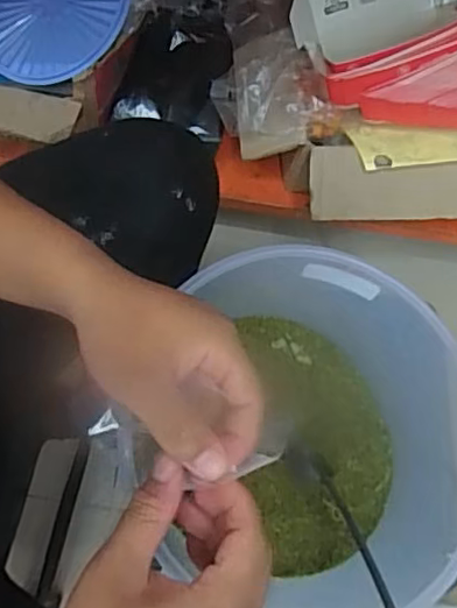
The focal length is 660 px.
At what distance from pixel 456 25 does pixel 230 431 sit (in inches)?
27.28

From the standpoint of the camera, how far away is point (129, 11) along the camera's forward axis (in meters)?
0.86

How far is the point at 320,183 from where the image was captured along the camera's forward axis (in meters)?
0.95

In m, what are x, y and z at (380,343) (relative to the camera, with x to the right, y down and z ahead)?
(0.127, 0.027, 0.583)

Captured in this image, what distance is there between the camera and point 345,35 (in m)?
0.97

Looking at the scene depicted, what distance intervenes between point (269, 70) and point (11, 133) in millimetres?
383

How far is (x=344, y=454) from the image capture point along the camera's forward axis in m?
0.61

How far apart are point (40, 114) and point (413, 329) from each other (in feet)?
2.02

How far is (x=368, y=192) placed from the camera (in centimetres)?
94.9

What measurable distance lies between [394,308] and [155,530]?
255 millimetres

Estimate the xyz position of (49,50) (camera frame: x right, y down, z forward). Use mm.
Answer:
(-256, -366, 888)

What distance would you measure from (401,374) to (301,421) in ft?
0.32

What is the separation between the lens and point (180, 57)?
101.5cm

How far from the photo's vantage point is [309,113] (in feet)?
2.99

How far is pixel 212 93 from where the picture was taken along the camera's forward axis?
971 millimetres

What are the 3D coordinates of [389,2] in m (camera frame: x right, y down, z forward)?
(0.244, -0.457, 0.950)

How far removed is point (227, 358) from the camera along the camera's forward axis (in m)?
0.38
